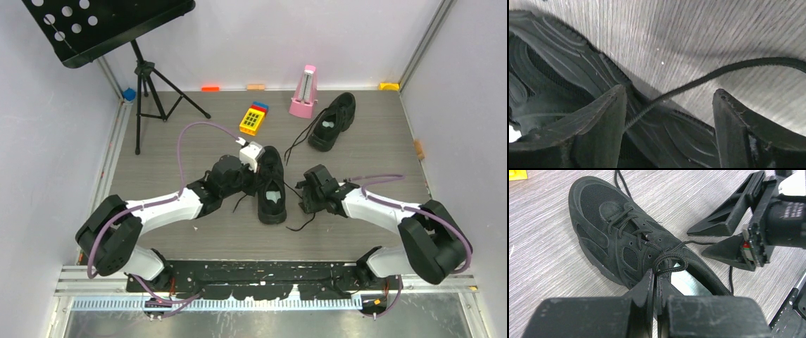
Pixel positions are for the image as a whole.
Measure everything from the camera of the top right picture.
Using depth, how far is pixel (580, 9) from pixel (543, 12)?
roughly 5.7 cm
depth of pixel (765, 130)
I'd estimate 8.4 cm.
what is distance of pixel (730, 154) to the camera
The camera is 10.6 cm from pixel (730, 154).
